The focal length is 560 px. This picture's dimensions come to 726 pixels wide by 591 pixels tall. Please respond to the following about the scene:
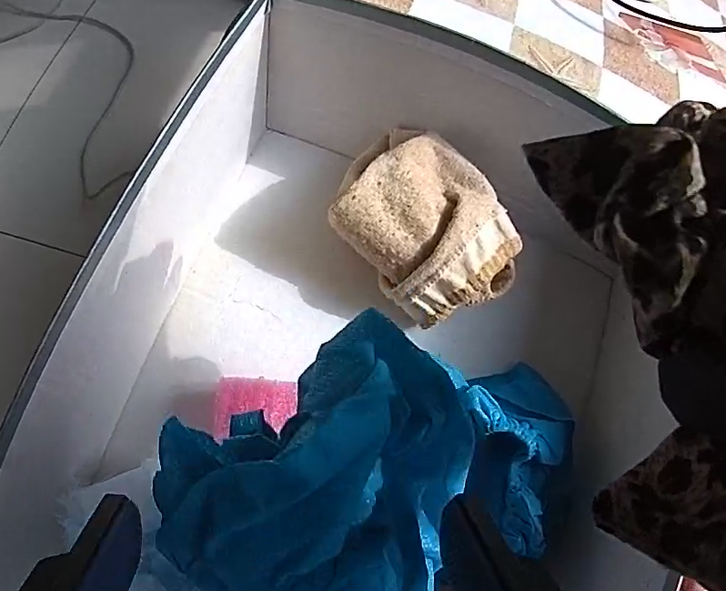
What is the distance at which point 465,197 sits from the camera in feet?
0.74

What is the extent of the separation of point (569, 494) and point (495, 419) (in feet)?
0.21

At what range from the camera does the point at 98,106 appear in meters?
0.89

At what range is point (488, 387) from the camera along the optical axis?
221mm

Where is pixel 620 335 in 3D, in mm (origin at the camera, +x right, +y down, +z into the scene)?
(125, 16, 250)

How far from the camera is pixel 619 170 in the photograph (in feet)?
0.30

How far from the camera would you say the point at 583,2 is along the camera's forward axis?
36.1 centimetres

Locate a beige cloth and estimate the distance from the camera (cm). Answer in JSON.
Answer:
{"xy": [426, 223], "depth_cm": 22.1}

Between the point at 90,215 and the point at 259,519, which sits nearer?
the point at 259,519

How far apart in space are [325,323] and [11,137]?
35.91 inches

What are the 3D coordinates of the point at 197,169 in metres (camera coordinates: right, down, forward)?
(-0.060, -0.048, 0.200)

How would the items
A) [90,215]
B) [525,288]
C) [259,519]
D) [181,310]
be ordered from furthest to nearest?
[90,215], [525,288], [181,310], [259,519]

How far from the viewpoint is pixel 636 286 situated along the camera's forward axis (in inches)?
3.30

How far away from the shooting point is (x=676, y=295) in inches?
3.21

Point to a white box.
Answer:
(266,67)

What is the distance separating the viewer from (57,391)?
14.5 cm

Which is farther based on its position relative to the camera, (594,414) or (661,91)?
(661,91)

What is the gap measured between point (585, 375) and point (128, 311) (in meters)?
0.21

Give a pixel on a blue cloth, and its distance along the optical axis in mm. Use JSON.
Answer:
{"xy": [349, 542], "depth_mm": 115}

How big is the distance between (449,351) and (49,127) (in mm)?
914
